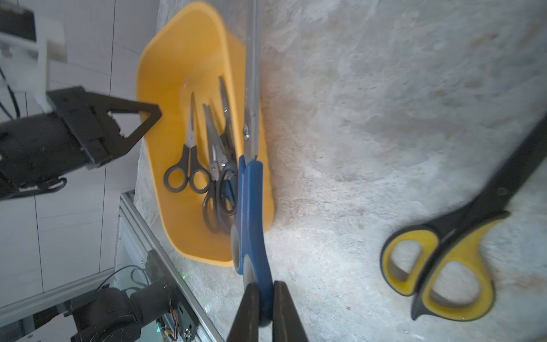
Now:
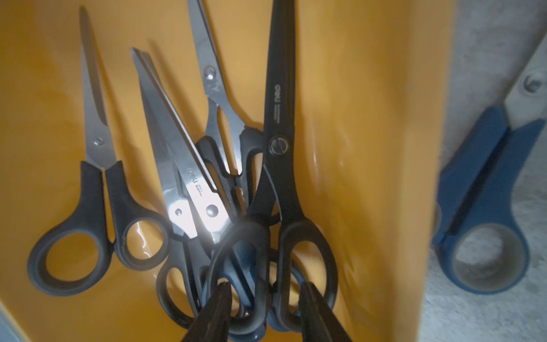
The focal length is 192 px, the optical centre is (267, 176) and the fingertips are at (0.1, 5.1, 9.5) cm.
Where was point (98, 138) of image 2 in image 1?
[190, 136]
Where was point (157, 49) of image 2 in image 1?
[212, 103]
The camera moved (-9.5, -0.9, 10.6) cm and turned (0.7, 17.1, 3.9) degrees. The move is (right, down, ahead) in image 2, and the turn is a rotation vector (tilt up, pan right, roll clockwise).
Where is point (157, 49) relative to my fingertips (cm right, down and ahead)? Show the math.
Match in image 1: (212, 103)
Lens distortion: small
With the camera's turn undone = (212, 103) rotated by (-0.7, -17.1, -3.9) degrees = (137, 101)
Shift in y = 101 − 49 = 52 px
Pixels from centre = 101 − 176 = -75 px
Depth = (focal length × move down − pixels from centre × move ahead) / shift = (192 × (-0.9) − (-75) × 10.6) / 52 = (-172.8 − (-795)) / 52 = 622.2 / 52 = 12.0 cm
Right of the camera ≈ -6.9 cm
Down from the camera ≈ -7.5 cm
From the fingertips = (right, down, depth) − fingertips = (-6.9, -7.5, 12.0) − (0.1, 5.1, 9.5) = (-7.0, -12.6, 2.5) cm
Between the fingers? no
